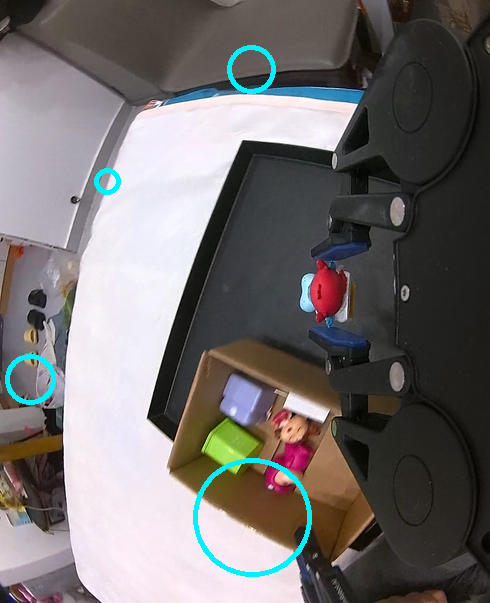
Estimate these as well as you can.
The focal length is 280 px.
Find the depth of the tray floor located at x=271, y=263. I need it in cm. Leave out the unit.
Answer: 32.0
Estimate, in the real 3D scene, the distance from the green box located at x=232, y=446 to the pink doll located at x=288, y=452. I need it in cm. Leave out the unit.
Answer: 5.9
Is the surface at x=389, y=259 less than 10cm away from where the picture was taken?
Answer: no
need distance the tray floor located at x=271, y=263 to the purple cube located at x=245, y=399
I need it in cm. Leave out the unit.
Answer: 15.2
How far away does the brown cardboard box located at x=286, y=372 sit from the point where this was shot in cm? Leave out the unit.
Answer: 22.8
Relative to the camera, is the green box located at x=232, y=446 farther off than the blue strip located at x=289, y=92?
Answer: no
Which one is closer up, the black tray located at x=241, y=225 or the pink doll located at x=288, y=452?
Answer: pink doll
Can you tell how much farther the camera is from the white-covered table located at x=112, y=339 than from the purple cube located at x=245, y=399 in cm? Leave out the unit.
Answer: 16.8
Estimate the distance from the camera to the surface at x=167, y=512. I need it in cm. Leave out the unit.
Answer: 35.5
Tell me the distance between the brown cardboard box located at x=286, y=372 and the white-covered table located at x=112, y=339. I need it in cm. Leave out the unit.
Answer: 33.5
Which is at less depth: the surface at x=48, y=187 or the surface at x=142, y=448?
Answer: surface at x=142, y=448
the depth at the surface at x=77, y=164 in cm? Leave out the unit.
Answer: 108.8
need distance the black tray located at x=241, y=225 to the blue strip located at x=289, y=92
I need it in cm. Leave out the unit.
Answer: 21.7
